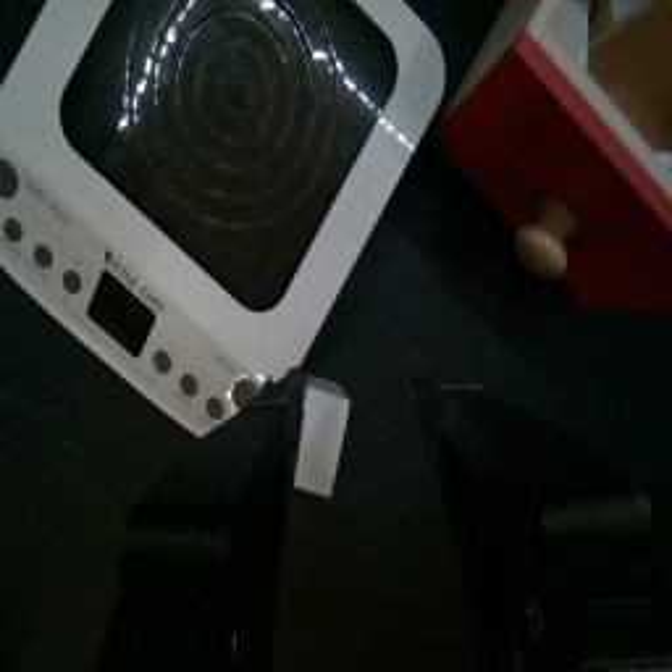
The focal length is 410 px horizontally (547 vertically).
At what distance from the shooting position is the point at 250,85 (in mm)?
189

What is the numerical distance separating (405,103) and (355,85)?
24 millimetres

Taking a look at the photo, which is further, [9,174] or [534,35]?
[9,174]

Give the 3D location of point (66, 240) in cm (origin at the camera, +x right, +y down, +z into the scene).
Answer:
(-12.2, -3.2, 18.4)

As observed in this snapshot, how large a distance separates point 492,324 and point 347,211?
90 millimetres

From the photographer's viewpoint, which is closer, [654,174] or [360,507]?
[654,174]

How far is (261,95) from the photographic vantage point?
190 millimetres

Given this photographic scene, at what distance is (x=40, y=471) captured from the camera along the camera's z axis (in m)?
0.20

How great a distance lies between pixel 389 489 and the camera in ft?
0.71

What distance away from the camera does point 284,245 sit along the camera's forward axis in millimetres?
192

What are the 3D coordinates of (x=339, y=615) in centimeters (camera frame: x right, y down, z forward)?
(0.1, 11.3, 22.0)

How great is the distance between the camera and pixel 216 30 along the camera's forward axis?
186 millimetres

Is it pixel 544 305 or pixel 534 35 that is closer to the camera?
pixel 534 35

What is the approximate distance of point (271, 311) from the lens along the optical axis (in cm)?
19.0

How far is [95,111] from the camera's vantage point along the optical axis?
0.601 feet

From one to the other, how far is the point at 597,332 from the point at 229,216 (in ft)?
0.65

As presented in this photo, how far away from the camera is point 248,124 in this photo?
0.623 feet

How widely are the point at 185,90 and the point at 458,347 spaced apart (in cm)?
16.2

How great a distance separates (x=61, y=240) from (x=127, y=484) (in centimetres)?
9.3

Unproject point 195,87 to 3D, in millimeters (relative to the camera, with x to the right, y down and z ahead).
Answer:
(-65, -84, 187)

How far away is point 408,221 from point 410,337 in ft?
0.15
